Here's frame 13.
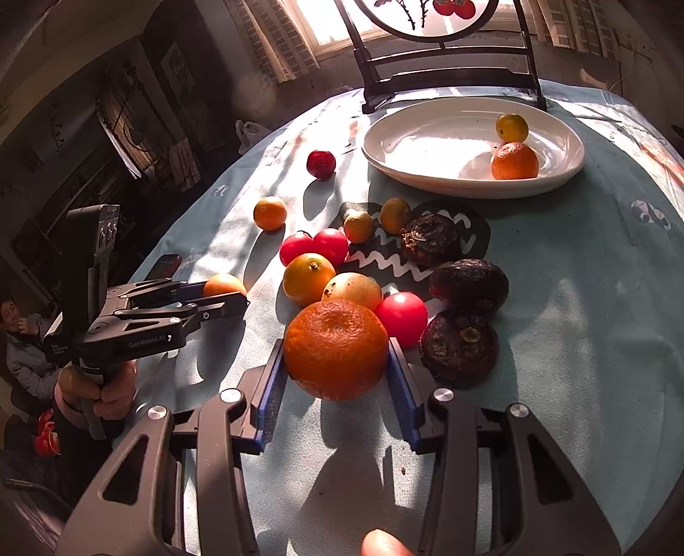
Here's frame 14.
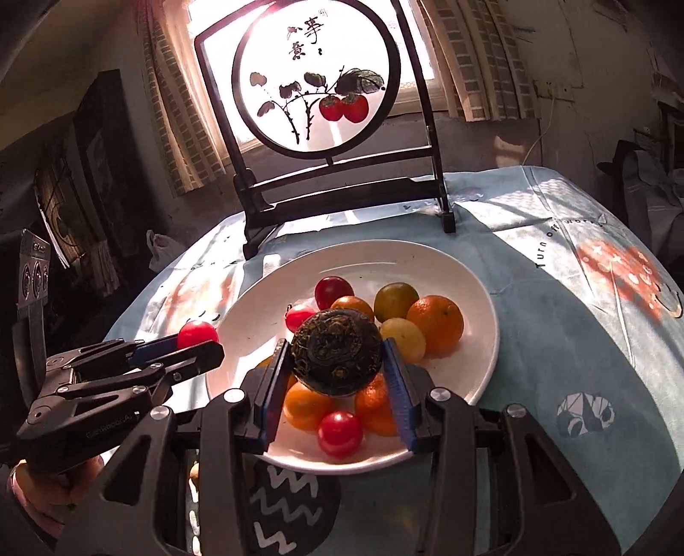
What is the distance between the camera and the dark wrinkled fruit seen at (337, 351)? 11 cm
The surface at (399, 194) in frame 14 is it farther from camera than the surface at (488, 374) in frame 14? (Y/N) Y
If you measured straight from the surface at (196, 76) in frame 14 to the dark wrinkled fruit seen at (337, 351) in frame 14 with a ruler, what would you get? 139 cm
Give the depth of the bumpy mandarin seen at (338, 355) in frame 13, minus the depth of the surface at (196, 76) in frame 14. -73 cm
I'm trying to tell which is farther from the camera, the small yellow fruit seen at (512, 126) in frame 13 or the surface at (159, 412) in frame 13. The small yellow fruit seen at (512, 126) in frame 13
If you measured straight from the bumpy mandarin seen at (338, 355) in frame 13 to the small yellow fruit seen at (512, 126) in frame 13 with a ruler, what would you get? 29 cm
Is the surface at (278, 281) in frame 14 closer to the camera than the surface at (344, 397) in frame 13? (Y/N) N
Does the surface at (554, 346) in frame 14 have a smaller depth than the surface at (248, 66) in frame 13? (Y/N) Y
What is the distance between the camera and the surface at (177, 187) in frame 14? 97 cm
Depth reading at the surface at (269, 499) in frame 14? 13 cm
